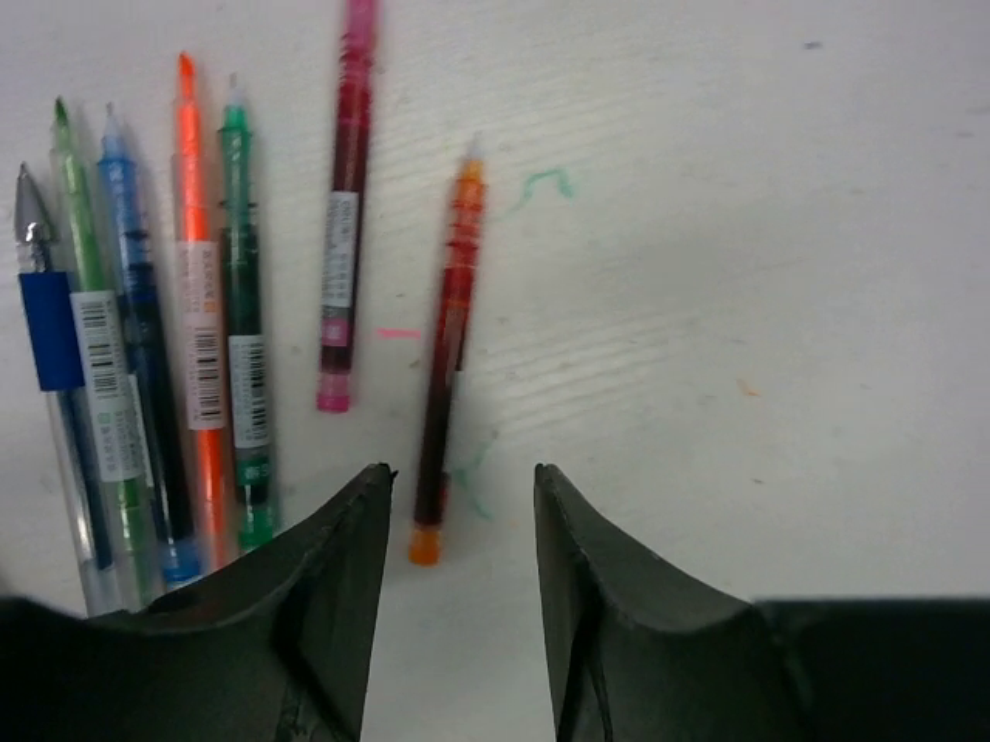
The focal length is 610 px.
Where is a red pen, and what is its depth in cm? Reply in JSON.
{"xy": [469, 192], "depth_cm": 16.9}
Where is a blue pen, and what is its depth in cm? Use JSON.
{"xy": [118, 170], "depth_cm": 14.6}
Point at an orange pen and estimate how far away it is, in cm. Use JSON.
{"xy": [197, 251], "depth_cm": 15.0}
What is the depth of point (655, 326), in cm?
18.9
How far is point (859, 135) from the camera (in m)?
0.195
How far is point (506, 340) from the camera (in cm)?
17.9
